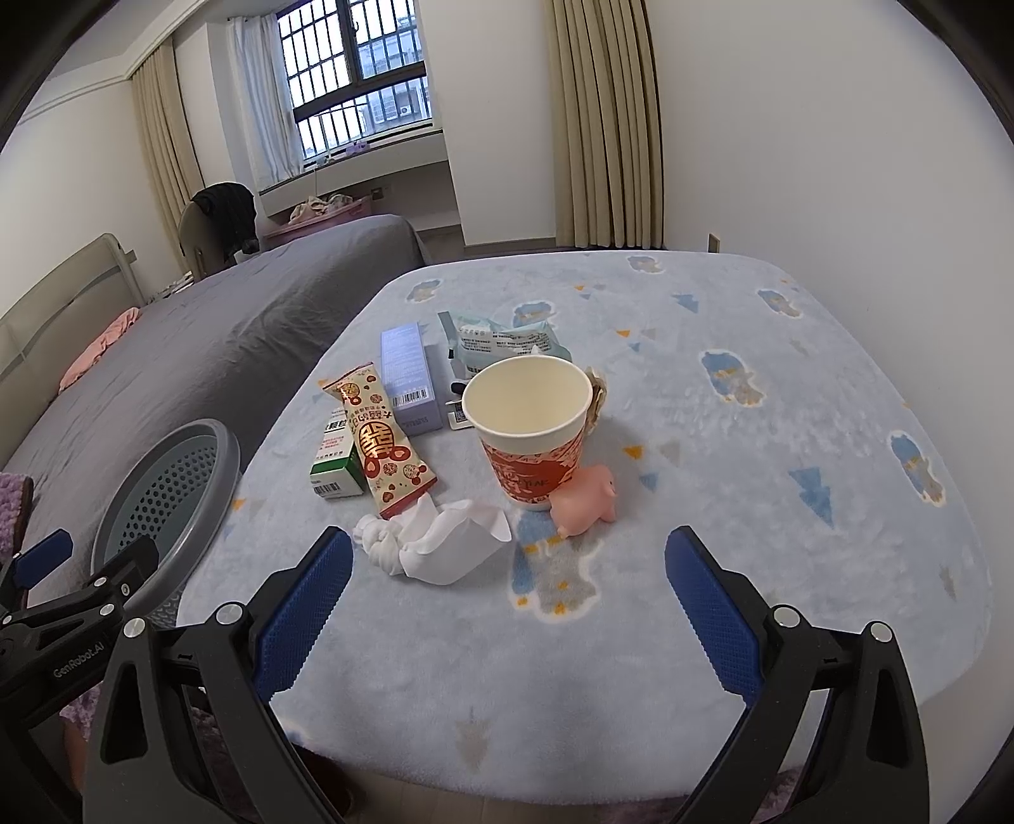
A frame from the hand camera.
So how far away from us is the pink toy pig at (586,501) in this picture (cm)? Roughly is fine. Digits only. 22
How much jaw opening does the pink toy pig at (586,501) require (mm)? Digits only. 41
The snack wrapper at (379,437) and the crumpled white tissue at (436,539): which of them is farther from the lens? snack wrapper
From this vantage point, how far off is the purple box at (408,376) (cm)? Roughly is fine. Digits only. 33
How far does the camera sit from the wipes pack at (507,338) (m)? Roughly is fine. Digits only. 0.30
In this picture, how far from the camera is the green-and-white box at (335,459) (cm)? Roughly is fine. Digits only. 27
